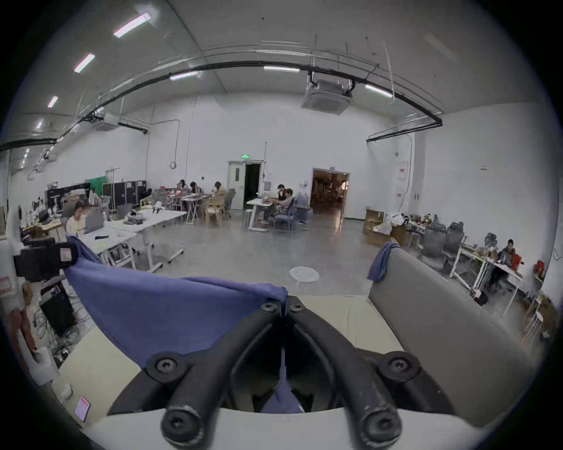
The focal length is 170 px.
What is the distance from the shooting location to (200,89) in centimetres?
498.7

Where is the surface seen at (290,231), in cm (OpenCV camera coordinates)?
(25.3, 17.9, 483.5)

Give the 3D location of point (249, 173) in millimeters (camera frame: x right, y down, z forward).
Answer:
(-1325, -2173, 6727)

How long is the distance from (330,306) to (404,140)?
842.7cm

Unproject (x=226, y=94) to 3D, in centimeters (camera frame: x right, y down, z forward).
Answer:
(-240.0, -575.9, 558.9)

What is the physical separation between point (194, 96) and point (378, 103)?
811.9 centimetres

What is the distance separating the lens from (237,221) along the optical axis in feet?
17.320

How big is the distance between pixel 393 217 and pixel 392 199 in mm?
3652

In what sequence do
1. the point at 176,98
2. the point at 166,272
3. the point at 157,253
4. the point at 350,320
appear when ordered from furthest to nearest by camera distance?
1. the point at 176,98
2. the point at 157,253
3. the point at 166,272
4. the point at 350,320

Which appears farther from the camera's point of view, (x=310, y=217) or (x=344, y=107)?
(x=310, y=217)

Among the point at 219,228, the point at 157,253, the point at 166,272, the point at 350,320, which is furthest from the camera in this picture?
the point at 219,228

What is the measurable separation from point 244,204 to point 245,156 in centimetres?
203.3

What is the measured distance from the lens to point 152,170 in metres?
6.266

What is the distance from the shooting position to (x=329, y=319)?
3.289 feet

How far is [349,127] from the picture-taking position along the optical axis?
6123 mm

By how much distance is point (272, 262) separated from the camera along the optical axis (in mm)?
2864

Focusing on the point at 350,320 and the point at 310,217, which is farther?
the point at 310,217

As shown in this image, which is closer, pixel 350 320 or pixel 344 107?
pixel 350 320

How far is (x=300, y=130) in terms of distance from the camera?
20.245ft

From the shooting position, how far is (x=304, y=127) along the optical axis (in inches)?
241.44

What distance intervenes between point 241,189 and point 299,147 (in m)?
2.980

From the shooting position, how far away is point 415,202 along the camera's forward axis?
5.743 meters

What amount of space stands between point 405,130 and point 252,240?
5.865 meters
